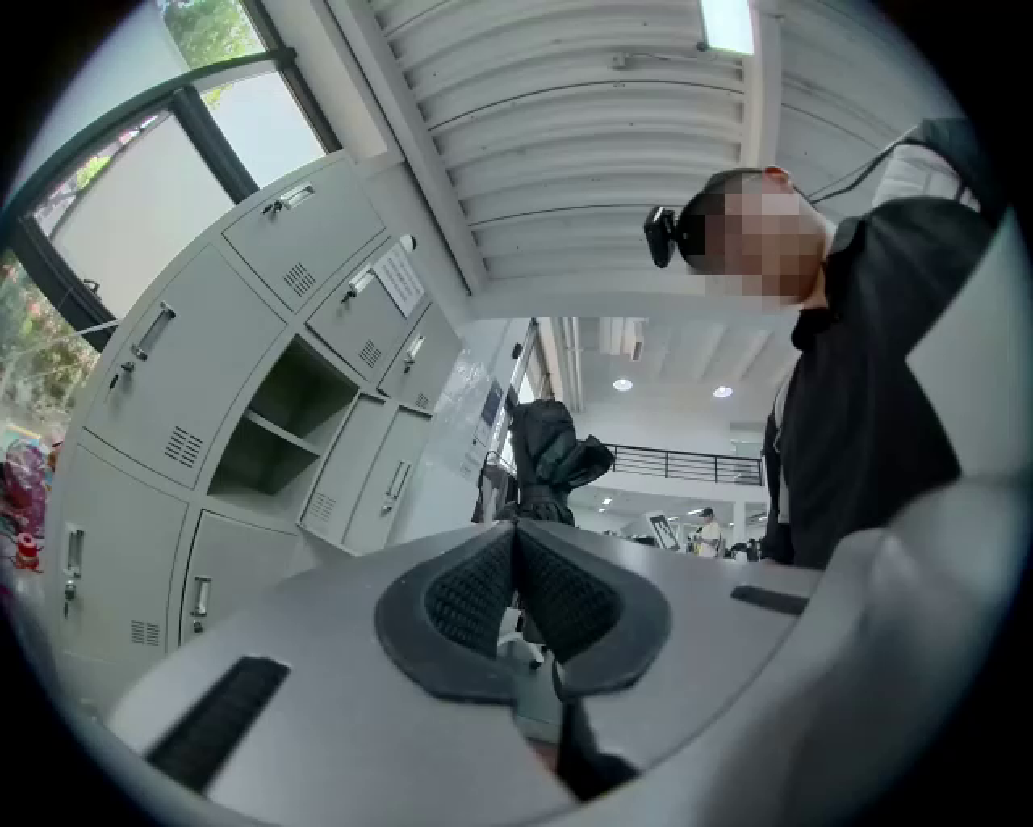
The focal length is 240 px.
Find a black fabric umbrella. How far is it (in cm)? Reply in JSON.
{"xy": [557, 464], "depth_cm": 27.8}
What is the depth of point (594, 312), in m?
1.728
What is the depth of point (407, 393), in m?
0.834
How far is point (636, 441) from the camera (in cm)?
554.1
